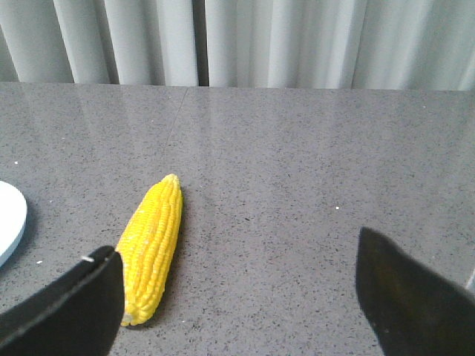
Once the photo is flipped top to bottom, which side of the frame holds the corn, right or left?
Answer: left
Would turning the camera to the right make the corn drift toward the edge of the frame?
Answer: yes
